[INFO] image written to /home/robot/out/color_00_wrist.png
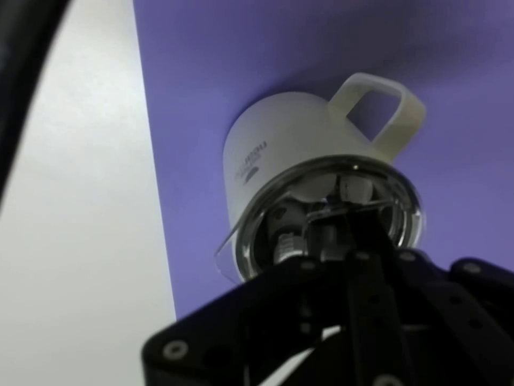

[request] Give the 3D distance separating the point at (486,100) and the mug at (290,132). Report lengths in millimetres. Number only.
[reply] 164
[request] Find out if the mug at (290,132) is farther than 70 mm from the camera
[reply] Yes.
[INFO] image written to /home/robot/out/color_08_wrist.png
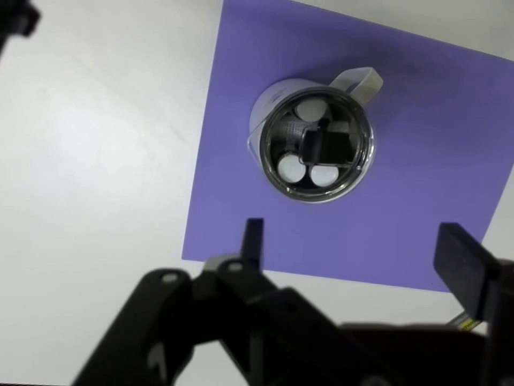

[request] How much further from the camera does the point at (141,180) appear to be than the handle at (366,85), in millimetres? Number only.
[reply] 96
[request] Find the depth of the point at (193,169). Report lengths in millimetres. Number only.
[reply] 377
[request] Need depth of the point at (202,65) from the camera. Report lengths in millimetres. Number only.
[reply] 346
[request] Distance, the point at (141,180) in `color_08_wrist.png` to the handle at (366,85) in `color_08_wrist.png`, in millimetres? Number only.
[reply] 220
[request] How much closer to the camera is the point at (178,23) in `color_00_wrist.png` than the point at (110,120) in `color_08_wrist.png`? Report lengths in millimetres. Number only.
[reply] 147
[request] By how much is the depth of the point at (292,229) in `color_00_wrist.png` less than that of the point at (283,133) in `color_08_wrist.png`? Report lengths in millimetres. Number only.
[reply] 112
